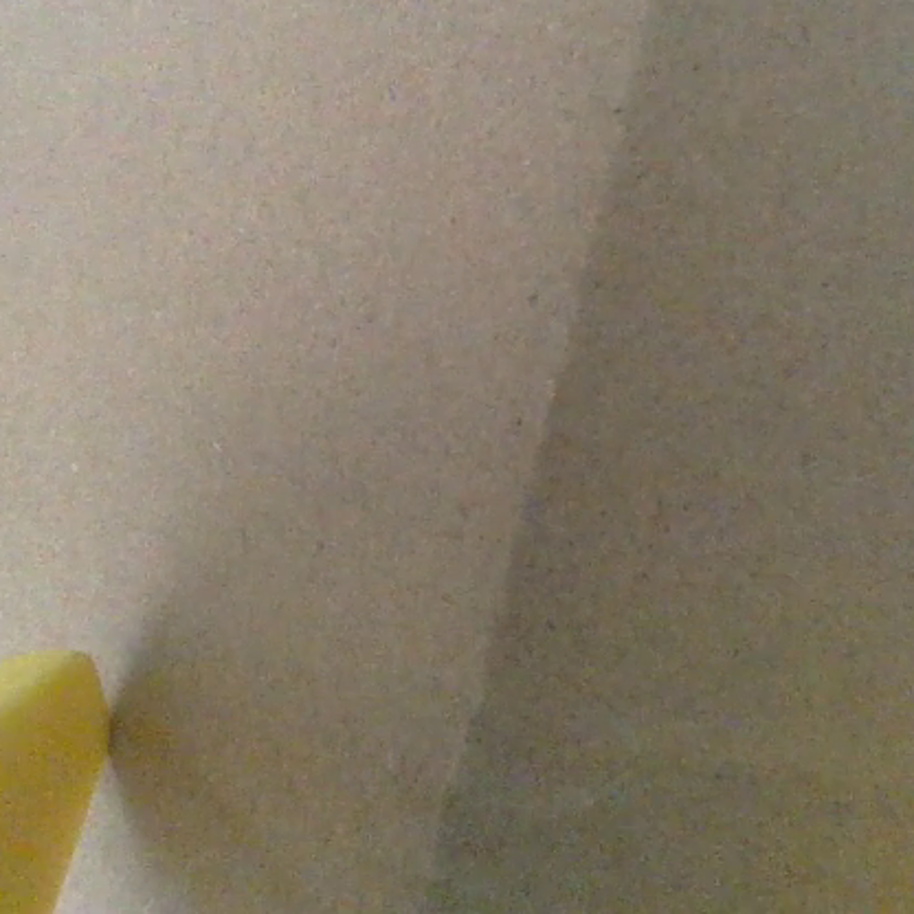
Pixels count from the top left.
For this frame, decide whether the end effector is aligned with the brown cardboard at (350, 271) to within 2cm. no
